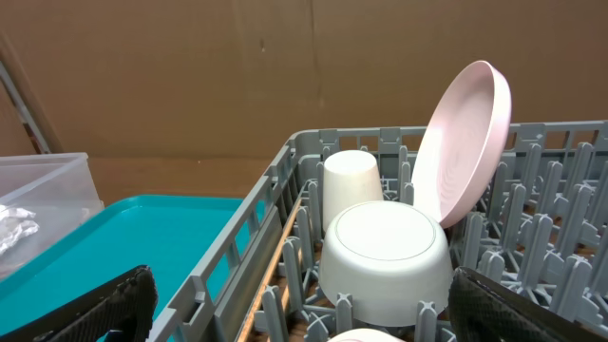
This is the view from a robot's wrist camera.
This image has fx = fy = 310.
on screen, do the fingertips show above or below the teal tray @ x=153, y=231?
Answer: Below
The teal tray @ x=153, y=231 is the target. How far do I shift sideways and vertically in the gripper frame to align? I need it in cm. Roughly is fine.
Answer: 23 centimetres to the left, 21 centimetres down
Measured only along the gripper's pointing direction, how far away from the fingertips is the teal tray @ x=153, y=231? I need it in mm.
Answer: Around 311 millimetres
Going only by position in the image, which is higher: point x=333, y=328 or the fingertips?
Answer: The fingertips
